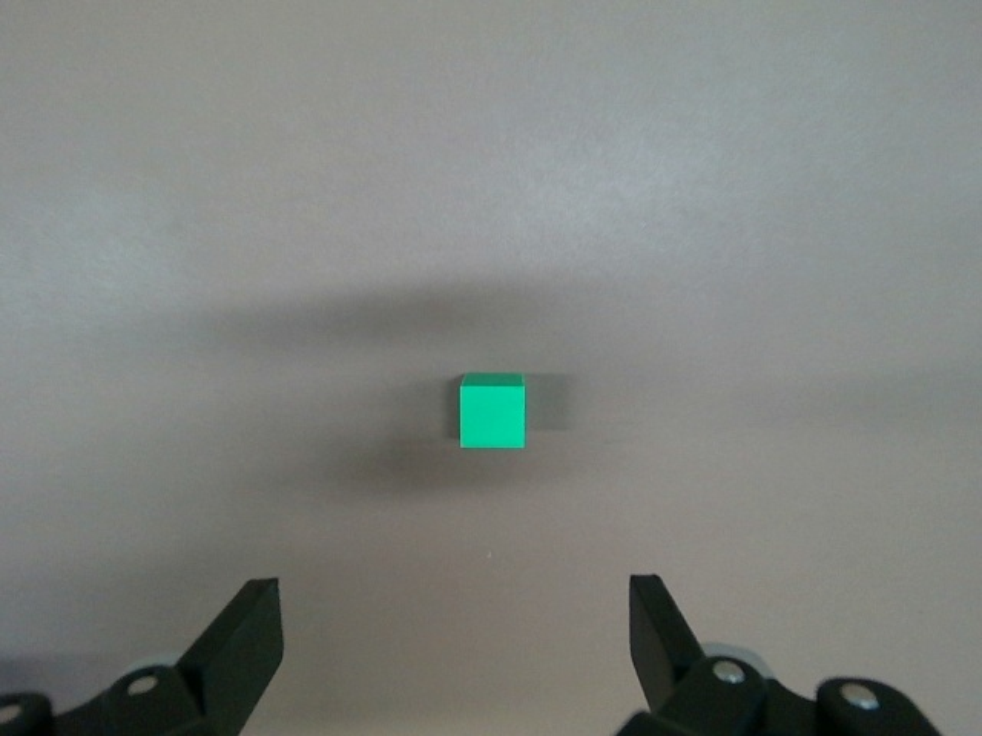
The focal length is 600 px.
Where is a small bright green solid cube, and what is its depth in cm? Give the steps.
Pixel: (493, 397)
Opposite edges: (493, 373), (493, 446)
Size in the image = 446 − 373 = 73 px
Physical size ≈ 4.1 cm
Depth = focal length × physical size / size in the image = 600 × 4.1 / 73 = 33.7 cm
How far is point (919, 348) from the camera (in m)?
0.34
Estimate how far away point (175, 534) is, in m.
0.38
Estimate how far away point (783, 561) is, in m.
0.37
